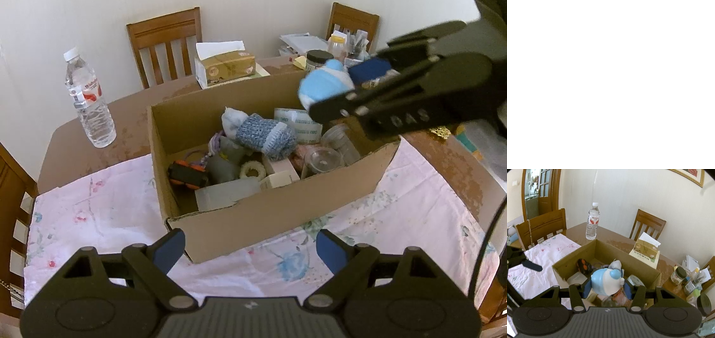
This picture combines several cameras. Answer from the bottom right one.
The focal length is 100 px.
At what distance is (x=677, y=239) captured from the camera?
1.002 meters

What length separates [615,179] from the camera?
3.258 ft

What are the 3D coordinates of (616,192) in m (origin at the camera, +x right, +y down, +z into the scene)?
(0.114, -0.902, 1.106)

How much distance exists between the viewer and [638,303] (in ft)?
0.200

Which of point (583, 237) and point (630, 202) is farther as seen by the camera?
point (630, 202)

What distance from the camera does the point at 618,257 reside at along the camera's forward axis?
377 millimetres

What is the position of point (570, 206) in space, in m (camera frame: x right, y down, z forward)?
(-0.733, -1.028, 1.620)

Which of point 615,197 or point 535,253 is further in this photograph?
point 615,197

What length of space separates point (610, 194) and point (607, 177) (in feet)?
0.940

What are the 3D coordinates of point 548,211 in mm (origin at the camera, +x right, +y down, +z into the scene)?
(-1357, -1082, 1733)

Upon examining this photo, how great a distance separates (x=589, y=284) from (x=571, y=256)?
7.93 inches

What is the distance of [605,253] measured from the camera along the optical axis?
1.319 ft

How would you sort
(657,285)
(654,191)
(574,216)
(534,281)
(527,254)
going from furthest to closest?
(574,216) > (654,191) > (527,254) > (534,281) > (657,285)

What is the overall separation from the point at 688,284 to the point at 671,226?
2.925 ft

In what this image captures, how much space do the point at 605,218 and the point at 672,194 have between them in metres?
1.037

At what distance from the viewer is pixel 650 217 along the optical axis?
1.043 meters

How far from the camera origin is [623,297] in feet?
0.958

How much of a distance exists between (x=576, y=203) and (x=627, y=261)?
5.549 ft

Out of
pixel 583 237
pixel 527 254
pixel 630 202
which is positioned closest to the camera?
pixel 527 254

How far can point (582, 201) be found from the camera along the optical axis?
1446 mm

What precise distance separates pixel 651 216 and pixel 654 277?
0.987m

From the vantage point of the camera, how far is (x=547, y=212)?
5.810ft
